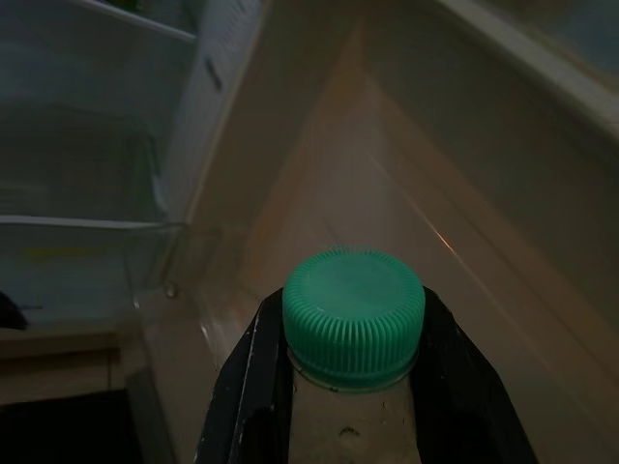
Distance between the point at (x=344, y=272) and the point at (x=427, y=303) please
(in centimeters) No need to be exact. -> Somewhere around 2 cm.
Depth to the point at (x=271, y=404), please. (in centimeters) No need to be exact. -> Around 7 cm.
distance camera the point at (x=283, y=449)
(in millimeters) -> Maybe 73 mm.
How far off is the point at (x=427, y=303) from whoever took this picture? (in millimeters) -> Roughly 84 mm from the viewpoint.
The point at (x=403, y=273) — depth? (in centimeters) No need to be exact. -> The camera is 8 cm from the point at (x=403, y=273).
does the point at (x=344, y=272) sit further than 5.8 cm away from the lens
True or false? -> true
